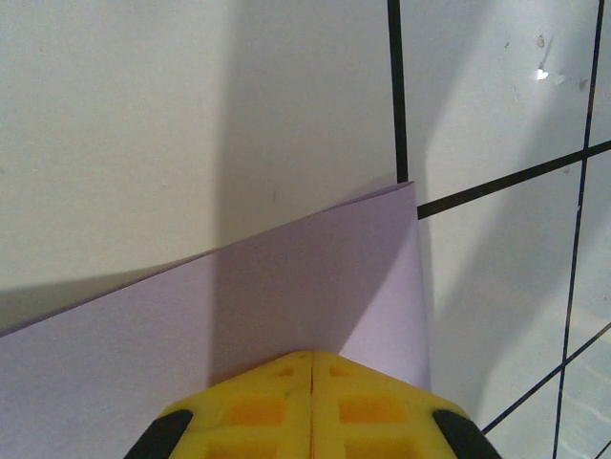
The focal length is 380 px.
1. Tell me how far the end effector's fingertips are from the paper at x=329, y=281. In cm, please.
Looks like 2.3 cm.
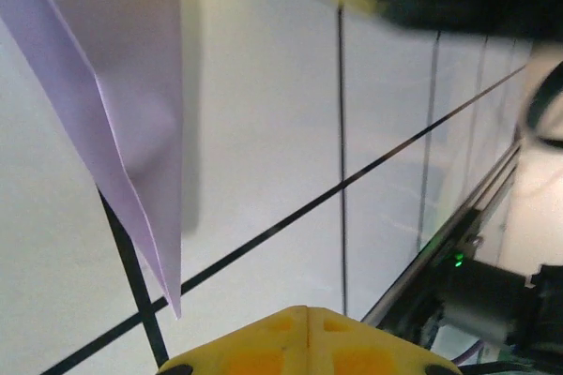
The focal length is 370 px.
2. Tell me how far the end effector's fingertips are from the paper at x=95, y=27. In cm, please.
Looks like 8.4 cm.
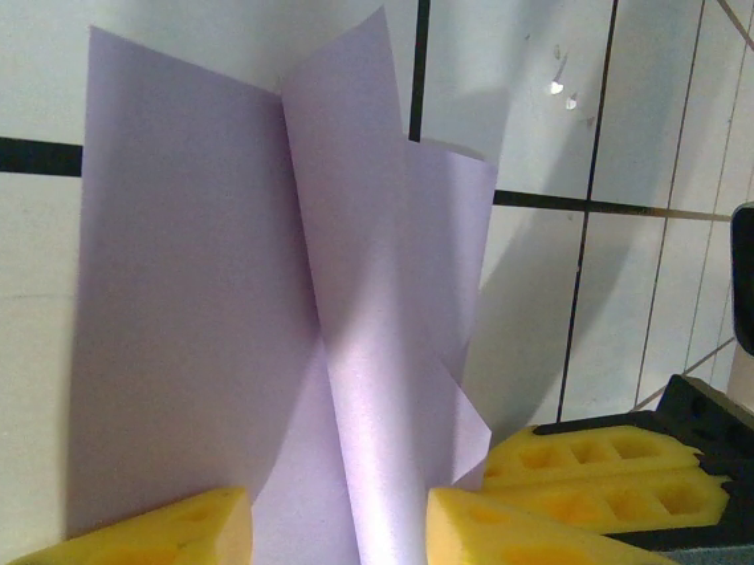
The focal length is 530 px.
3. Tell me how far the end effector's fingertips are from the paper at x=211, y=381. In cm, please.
Looks like 3.3 cm.
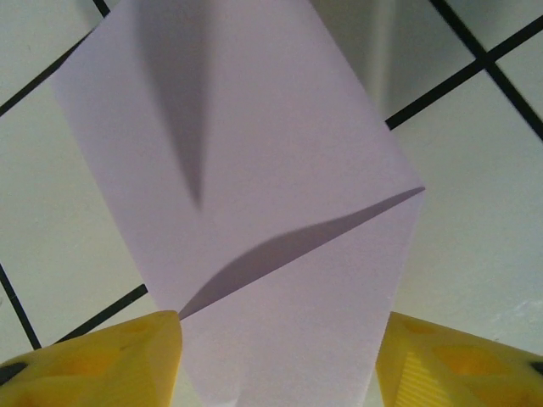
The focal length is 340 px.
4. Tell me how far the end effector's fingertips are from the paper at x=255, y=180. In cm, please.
Looks like 5.0 cm.
